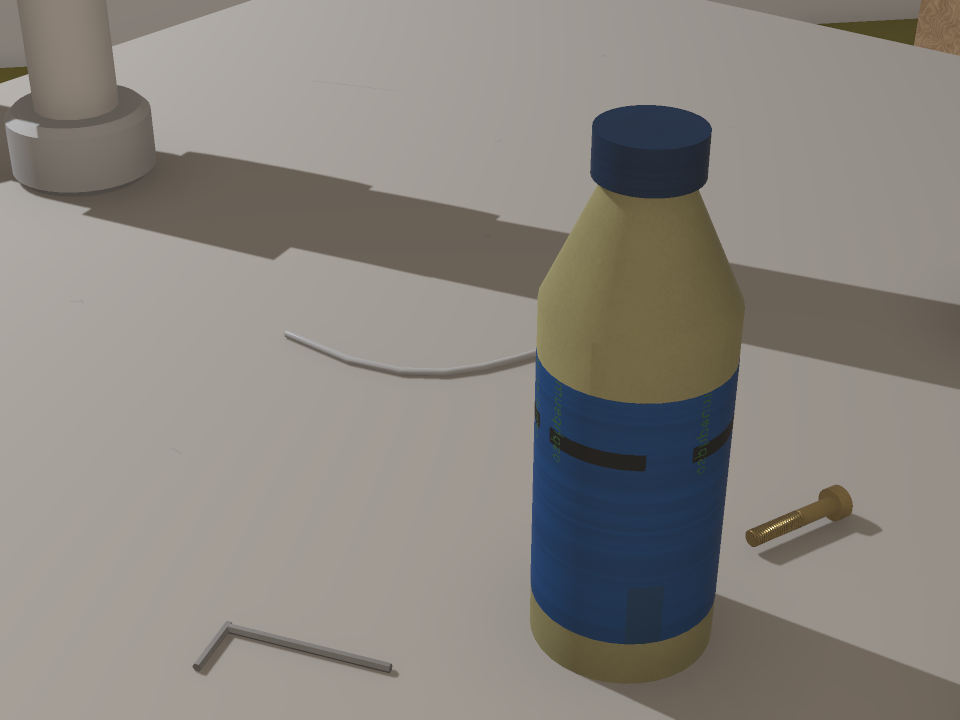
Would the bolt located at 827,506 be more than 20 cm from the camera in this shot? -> Yep.
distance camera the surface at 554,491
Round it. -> 42 cm.
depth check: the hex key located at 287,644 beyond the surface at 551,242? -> Nope.
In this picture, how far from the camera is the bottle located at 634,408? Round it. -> 39 cm.
